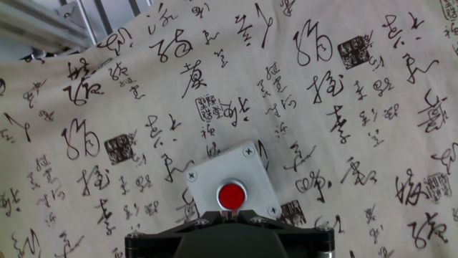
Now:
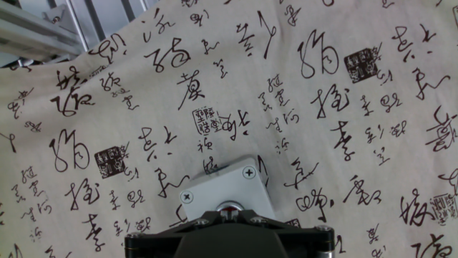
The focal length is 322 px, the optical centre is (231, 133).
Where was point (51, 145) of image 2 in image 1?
[63, 134]
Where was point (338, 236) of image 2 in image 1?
[337, 215]
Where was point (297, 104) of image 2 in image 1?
[294, 91]
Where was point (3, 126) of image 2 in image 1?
[19, 116]
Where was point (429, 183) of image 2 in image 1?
[422, 163]
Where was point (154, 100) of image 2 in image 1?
[160, 90]
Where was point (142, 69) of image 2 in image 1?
[148, 59]
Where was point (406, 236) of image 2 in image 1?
[402, 216]
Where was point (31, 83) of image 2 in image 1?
[44, 75]
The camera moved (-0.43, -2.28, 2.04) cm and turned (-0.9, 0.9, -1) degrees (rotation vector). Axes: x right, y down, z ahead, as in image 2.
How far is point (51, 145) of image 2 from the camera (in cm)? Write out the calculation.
Same point in image 1: (63, 134)
Lens distortion: small
Corrected for the turn = (63, 134) rotated by (0.9, -0.9, 1) degrees = (57, 126)
Shift in y = 126 − 145 = -19 px
Pixels from centre = 126 − 133 = -7 px
Depth = (focal length × move down − pixels from centre × move ahead) ÷ shift = (322 × (-2.28) − (-7) × 2.04) ÷ (-19) = (-734.16 − (-14.28)) ÷ (-19) = -719.88 ÷ (-19) = 37.9 cm
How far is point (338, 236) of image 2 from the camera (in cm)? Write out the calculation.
Same point in image 1: (337, 215)
Lens distortion: small
Corrected for the turn = (337, 215) rotated by (0.9, -0.9, 1) degrees = (330, 211)
Shift in y = 211 − 236 = -25 px
Pixels from centre = 211 − 133 = 78 px
Depth = (focal length × move down − pixels from centre × move ahead) ÷ shift = (322 × (-2.28) − 78 × 2.04) ÷ (-25) = (-734.16 − 159.12) ÷ (-25) = -893.28 ÷ (-25) = 35.7 cm
